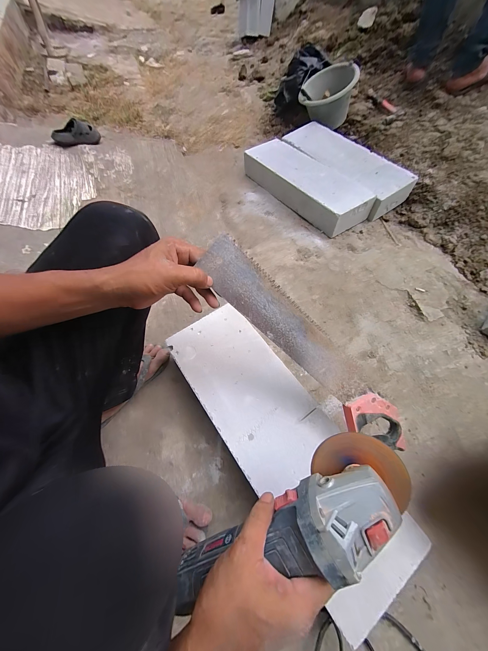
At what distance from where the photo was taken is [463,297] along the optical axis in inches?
27.89

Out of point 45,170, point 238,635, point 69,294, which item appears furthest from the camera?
point 45,170

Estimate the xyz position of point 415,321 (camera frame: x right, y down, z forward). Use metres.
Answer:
(0.510, -0.013, 0.677)

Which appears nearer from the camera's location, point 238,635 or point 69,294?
point 238,635

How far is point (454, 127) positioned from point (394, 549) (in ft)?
4.615

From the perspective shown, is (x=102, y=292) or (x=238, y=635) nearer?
(x=238, y=635)

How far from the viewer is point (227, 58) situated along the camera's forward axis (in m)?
1.657

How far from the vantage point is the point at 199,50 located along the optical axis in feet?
5.940

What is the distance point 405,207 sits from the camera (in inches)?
35.72

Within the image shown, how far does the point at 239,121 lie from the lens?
1.309 metres

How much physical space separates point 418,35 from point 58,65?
210.6 centimetres

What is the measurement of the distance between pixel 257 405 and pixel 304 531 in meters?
0.276

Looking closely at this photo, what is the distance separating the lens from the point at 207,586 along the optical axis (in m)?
0.199

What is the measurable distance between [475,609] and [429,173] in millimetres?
1218

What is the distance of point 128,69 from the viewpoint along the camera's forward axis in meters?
1.563

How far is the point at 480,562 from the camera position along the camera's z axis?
17.37 inches

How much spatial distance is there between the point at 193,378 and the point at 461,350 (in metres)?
0.727

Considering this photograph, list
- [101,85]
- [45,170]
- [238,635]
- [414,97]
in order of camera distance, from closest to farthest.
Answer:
[238,635] < [45,170] < [414,97] < [101,85]

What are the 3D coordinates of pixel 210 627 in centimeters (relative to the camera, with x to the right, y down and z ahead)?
(-2.7, 23.8, 17.9)

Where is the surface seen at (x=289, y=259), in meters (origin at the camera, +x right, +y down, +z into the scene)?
(0.159, -0.231, 0.800)

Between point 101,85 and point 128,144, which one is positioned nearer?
point 128,144

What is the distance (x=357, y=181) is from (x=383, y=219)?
0.603 ft

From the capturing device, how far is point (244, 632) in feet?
0.581
